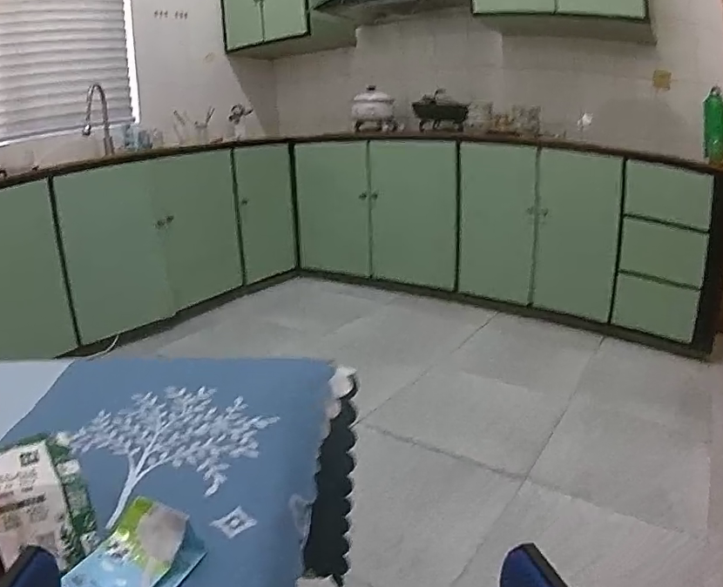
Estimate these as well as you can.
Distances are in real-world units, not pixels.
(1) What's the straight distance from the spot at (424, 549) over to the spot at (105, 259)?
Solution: About 160.9 cm.
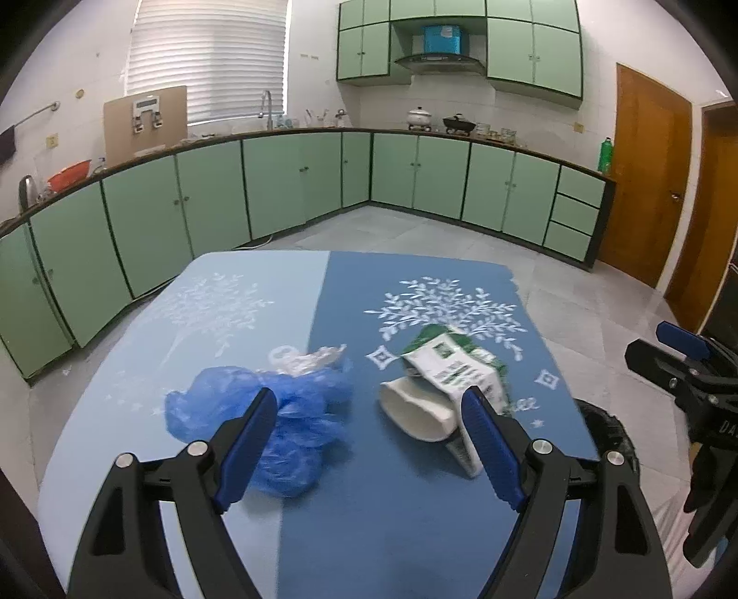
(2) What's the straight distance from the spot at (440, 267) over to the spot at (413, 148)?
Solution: About 211.4 cm.
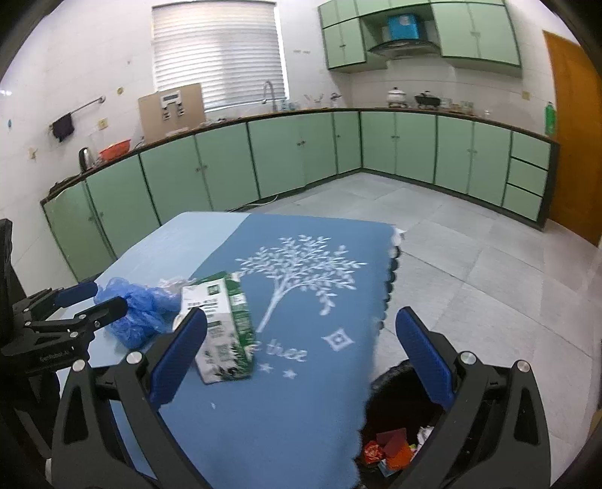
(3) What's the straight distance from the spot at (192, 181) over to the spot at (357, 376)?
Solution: About 170.5 cm.
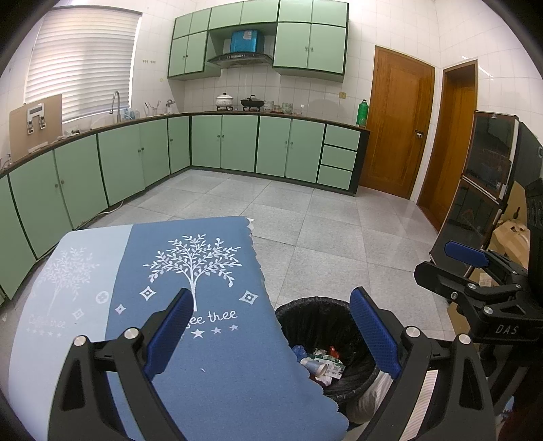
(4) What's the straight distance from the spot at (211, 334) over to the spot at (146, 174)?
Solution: About 208.1 cm.
